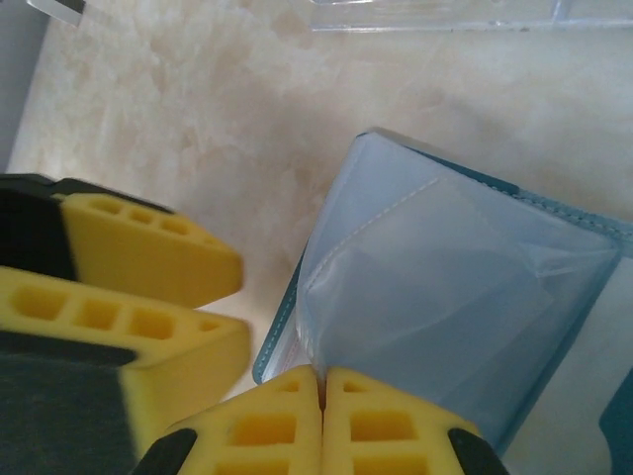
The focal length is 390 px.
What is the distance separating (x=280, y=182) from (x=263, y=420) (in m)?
0.114

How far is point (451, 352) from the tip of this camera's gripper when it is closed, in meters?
0.040

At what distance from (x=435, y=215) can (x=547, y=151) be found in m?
0.034

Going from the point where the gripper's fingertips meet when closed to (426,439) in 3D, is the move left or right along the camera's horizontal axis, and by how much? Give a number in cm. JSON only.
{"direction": "right", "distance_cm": 1.7}

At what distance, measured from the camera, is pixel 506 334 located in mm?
103

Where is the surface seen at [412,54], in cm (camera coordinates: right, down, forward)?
(3.4, -6.5, 13.5)

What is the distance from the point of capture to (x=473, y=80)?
0.396 feet

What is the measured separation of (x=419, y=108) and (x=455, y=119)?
1.4cm

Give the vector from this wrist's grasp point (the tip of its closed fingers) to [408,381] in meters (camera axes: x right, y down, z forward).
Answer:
(0.026, 0.005, 0.018)

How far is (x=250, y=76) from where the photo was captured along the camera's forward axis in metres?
0.192

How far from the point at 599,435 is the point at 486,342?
3.1 centimetres

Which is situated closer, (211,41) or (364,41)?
(364,41)

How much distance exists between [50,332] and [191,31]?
0.704ft

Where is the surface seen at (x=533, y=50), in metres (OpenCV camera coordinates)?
(0.062, -0.055, 0.110)

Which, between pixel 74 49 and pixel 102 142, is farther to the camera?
pixel 74 49

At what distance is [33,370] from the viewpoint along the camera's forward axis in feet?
0.231

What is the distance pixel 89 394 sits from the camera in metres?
0.076

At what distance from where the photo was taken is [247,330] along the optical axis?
0.108 meters

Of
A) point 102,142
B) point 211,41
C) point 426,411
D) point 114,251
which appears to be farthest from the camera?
point 102,142

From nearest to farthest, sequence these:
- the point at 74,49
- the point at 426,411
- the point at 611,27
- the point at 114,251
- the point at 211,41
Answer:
the point at 426,411 → the point at 611,27 → the point at 114,251 → the point at 211,41 → the point at 74,49

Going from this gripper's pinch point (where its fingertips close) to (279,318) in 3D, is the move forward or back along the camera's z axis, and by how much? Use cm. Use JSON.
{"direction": "forward", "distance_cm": 6.0}

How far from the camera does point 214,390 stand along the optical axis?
3.95 inches

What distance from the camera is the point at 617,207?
9.4cm

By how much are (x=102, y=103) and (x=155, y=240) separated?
0.237 metres

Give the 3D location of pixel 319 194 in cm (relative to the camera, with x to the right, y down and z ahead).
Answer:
(0.1, -1.9, 15.4)

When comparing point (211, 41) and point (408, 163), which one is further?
point (211, 41)

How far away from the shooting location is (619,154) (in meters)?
0.095
